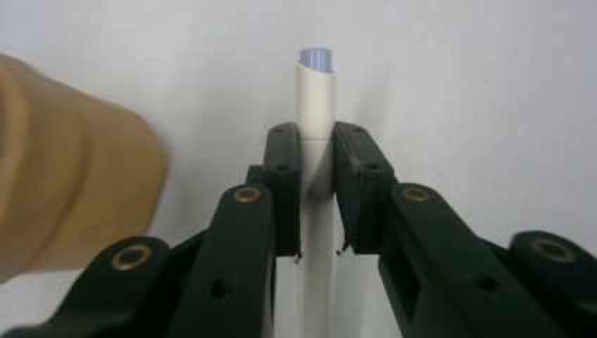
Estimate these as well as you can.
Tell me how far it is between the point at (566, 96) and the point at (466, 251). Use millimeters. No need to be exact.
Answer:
131 mm.
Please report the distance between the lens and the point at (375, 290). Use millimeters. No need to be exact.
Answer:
133 mm.
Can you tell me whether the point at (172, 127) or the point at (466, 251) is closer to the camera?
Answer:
The point at (466, 251).
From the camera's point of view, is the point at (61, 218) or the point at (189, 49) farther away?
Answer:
The point at (189, 49).
